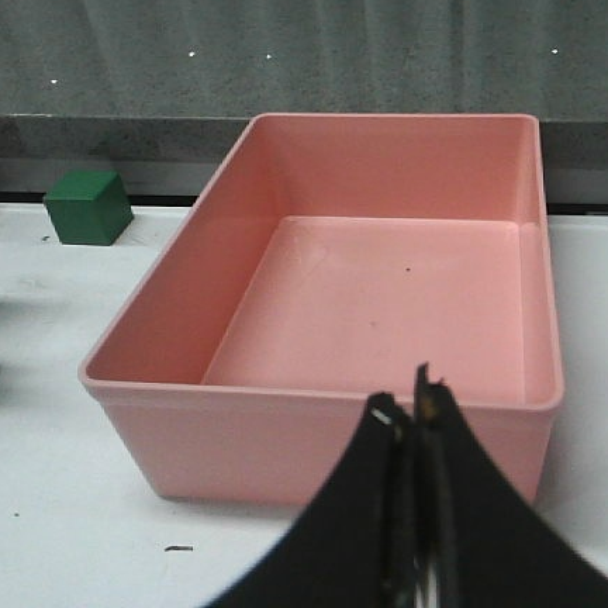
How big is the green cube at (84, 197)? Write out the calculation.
Actual size ≈ 7.2 cm
Edges: (75, 170), (100, 243)
Apparent size = √((100 − 75)² + (243 − 170)²) = 77 px
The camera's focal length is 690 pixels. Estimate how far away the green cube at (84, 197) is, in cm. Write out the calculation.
Distance = focal length × actual size ÷ apparent size = 690 × 7.2 ÷ 77 = 64.5 cm
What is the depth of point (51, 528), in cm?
40.3
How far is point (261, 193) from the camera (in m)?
0.596
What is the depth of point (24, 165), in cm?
67.7
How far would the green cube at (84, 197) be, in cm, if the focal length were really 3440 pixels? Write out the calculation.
Distance = focal length × actual size ÷ apparent size = 3440 × 7.2 ÷ 77 = 321.7 cm
